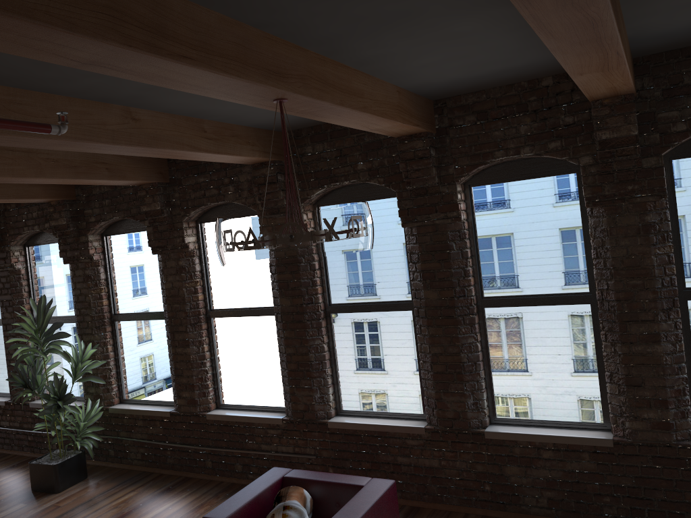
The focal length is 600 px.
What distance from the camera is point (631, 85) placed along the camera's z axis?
374 cm

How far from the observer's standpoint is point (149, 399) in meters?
6.83

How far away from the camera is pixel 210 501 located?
5686mm

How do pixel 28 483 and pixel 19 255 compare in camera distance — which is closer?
pixel 28 483

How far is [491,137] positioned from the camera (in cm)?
464

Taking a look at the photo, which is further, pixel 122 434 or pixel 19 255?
pixel 19 255

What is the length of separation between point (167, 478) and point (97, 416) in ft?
3.75

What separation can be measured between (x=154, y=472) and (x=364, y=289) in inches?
130

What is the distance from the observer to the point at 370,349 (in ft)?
17.9

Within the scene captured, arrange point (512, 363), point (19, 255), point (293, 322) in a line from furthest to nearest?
1. point (19, 255)
2. point (293, 322)
3. point (512, 363)

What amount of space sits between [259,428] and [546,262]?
10.5 ft

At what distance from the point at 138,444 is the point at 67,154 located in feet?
11.2

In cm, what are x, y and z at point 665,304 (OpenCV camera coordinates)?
(224, 51, 420)

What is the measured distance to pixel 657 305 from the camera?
13.8ft

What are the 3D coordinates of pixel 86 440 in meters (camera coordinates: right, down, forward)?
(-2.87, 2.32, 6.63)

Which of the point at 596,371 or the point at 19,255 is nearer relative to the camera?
the point at 596,371

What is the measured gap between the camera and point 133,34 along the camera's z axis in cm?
208

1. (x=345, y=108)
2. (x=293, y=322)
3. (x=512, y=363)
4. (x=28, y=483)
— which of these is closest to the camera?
(x=345, y=108)

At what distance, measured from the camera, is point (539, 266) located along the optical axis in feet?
15.6

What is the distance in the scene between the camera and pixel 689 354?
168 inches

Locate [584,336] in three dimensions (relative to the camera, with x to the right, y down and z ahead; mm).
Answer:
(1839, 812, 4596)

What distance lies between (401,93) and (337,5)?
1.73 m

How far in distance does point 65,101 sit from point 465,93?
2.87 meters
